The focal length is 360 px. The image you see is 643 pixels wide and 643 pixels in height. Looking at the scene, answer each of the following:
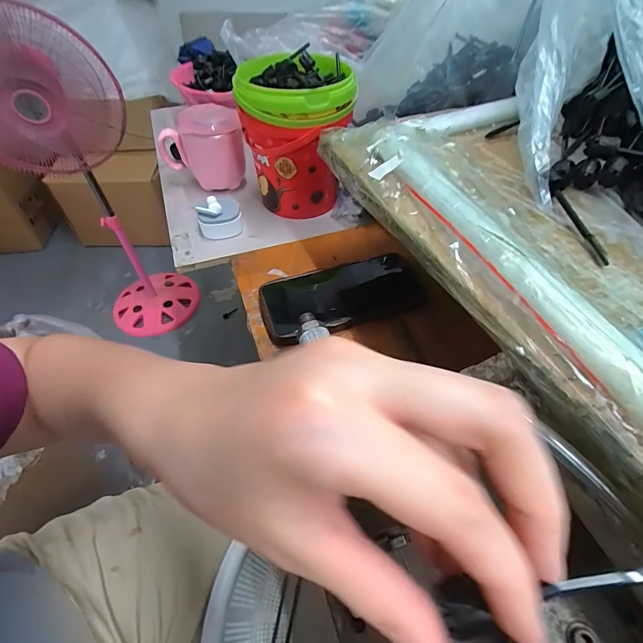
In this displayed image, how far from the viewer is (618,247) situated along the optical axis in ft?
0.717

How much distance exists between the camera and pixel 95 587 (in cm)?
32.0

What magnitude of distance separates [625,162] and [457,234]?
0.140 m

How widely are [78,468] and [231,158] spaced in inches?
21.87

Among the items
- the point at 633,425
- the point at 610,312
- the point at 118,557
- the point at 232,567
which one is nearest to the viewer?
the point at 633,425

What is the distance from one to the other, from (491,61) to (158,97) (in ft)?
4.435

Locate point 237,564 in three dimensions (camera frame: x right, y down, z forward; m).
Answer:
(-0.091, 0.262, 0.384)

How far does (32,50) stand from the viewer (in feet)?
2.291

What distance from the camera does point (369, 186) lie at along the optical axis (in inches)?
10.92

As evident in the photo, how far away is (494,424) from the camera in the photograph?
89 millimetres

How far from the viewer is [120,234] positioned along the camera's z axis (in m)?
1.109

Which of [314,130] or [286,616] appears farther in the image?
[286,616]

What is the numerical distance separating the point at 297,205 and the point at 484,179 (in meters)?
0.249

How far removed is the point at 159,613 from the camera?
337 mm

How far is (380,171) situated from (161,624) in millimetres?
448

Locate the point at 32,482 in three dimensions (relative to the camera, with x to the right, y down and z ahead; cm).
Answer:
(-45.3, 25.2, 56.0)

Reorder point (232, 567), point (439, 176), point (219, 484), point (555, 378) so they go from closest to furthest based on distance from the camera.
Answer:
point (219, 484) < point (555, 378) < point (439, 176) < point (232, 567)

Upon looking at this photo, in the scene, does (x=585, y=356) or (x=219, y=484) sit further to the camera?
(x=585, y=356)

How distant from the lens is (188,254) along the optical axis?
1.420ft

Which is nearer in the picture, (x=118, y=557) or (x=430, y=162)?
(x=430, y=162)

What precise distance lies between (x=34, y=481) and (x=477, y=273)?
0.702m

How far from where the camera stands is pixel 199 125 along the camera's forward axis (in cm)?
44.8

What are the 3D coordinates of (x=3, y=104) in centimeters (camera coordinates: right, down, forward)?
(-67.0, -45.7, 75.3)
